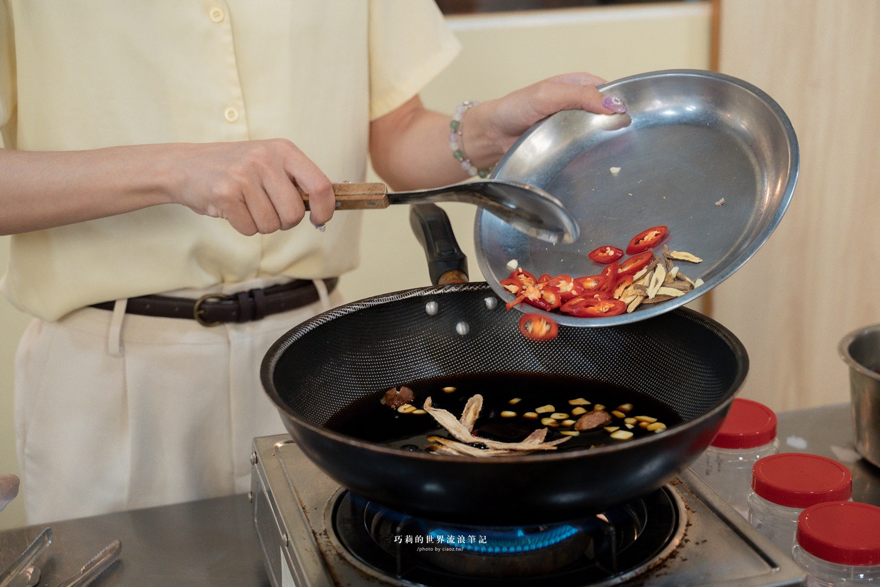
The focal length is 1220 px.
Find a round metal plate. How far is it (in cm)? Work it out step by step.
Position in the image: (651, 180)
Edge pixels: (474, 236), (794, 136)
Size in the image = sqrt((794 - 474)**2 + (236 - 136)**2) = 335 px
Physical size ~ 25.7 cm
Depth = focal length * physical size / size in the image = 1220 * 25.7 / 335 = 93.6 cm
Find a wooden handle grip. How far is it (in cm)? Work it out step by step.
Position in the image: (355, 195)
Edge pixels: (299, 193), (387, 196)
Size in the image = sqrt((387 - 299)**2 + (196 - 193)**2) = 88 px
Physical size ~ 6.2 cm
Depth = focal length * physical size / size in the image = 1220 * 6.2 / 88 = 86.0 cm
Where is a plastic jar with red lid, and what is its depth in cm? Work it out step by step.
Position in the image: (738, 451)
Edge pixels: (721, 495), (759, 403)
Size in the image = sqrt((759 - 721)**2 + (495 - 403)**2) = 100 px
Physical size ~ 7.5 cm
Depth = focal length * physical size / size in the image = 1220 * 7.5 / 100 = 91.5 cm
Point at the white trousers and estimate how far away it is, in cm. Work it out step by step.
Position in the image: (142, 409)
Edge pixels: (17, 449), (340, 301)
Size in the image = sqrt((340 - 17)**2 + (449 - 301)**2) = 355 px
Physical size ~ 30.9 cm
Depth = focal length * physical size / size in the image = 1220 * 30.9 / 355 = 106.2 cm
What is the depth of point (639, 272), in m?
0.885
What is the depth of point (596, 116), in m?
0.964
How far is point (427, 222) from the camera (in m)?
0.973
